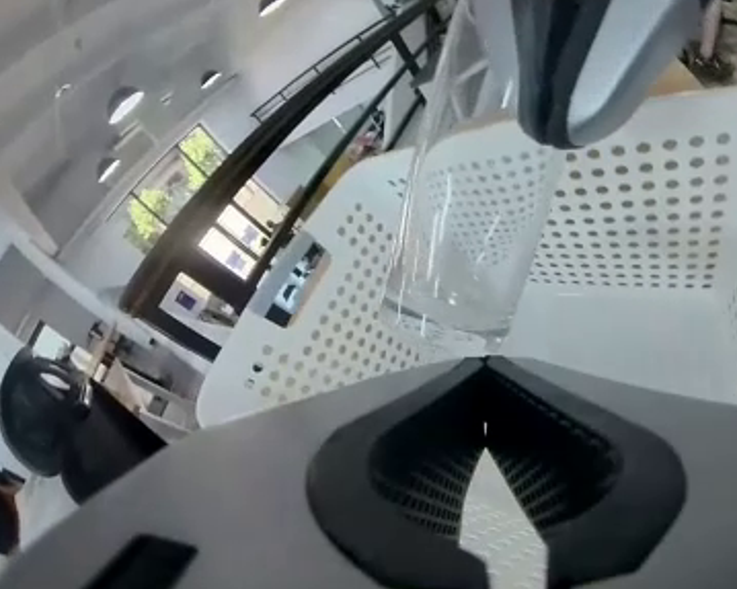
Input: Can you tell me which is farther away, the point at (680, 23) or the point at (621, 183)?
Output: the point at (621, 183)
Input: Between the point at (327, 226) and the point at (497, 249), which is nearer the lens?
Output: the point at (497, 249)
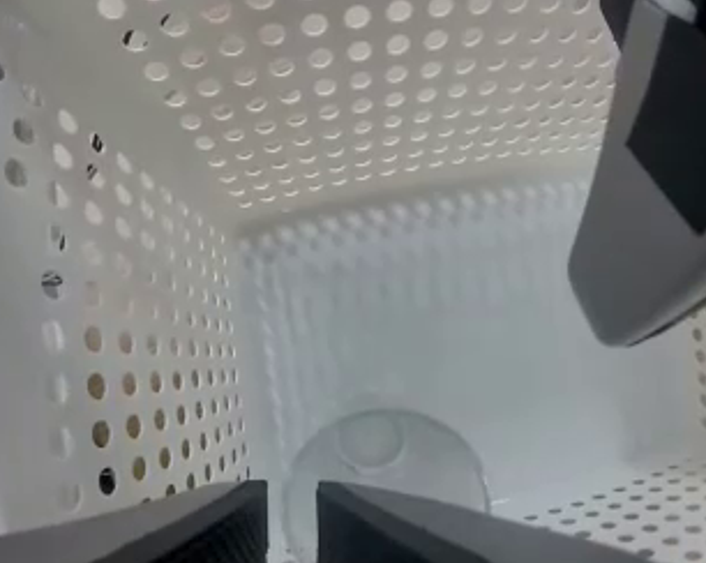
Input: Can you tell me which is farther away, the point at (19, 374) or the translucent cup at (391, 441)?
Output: the translucent cup at (391, 441)
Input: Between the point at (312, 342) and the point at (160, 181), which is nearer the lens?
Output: the point at (160, 181)
